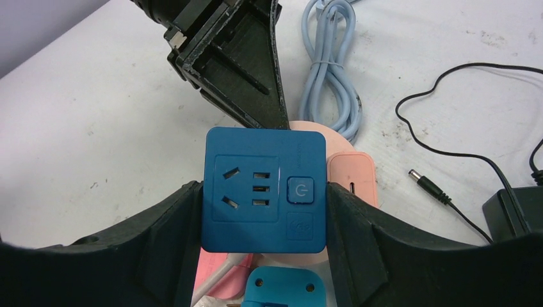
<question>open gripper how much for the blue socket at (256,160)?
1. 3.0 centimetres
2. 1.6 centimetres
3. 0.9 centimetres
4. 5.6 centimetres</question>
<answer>4</answer>
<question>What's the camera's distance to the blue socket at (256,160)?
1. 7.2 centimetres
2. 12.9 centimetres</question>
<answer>2</answer>
